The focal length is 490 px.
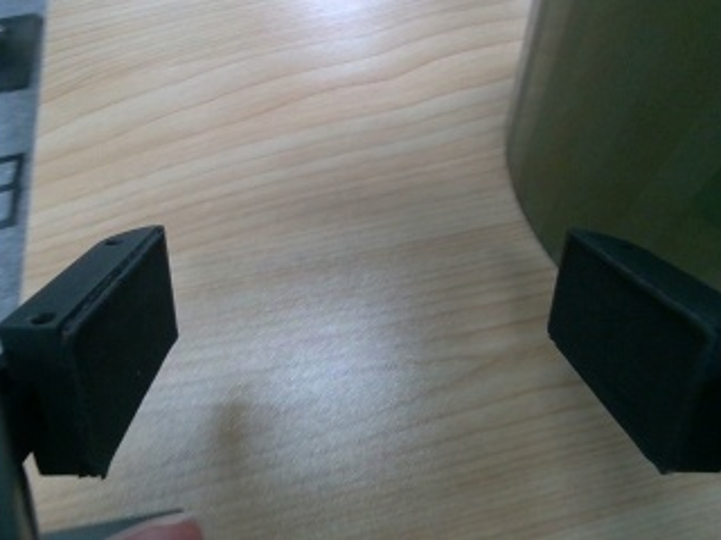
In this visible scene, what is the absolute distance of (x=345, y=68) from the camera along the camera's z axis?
0.590ft

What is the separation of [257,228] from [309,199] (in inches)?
0.72

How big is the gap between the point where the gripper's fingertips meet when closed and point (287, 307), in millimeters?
33

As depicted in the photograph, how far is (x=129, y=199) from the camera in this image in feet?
0.490

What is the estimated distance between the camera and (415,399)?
0.391 feet

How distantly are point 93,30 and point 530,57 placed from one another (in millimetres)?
173

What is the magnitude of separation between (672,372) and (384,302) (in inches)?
2.83

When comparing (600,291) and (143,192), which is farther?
(143,192)

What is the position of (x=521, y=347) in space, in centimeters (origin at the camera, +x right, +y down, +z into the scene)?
(4.1, 2.0, 12.6)

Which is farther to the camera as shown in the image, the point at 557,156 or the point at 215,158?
the point at 215,158

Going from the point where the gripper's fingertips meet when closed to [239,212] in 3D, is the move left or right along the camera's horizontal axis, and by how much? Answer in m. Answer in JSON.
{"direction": "left", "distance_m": 0.036}

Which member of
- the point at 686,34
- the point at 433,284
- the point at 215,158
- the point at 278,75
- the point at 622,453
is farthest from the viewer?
the point at 278,75

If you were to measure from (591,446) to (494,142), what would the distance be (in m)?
0.095

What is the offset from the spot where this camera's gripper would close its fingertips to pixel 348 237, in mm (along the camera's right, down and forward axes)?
(-3, -5, 35)

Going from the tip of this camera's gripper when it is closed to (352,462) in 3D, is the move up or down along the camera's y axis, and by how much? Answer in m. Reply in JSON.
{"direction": "down", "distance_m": 0.049}

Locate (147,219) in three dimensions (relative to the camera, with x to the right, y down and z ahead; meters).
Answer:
(-0.065, -0.015, 0.146)

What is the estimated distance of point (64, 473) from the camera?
0.221 feet

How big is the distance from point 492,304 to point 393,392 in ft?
0.118

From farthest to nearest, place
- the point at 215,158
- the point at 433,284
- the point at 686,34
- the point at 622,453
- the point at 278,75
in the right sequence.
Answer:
the point at 278,75, the point at 215,158, the point at 433,284, the point at 622,453, the point at 686,34

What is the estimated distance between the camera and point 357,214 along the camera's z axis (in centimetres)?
14.7

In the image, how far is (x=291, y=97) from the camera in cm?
17.2

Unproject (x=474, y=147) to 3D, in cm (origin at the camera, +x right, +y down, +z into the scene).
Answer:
(3.7, -4.0, 16.0)

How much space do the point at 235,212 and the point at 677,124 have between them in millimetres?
111

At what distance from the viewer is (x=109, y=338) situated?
7.1 centimetres

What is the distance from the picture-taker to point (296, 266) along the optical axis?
0.138 meters

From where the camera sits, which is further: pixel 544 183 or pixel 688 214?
pixel 544 183

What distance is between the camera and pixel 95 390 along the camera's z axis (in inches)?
2.65
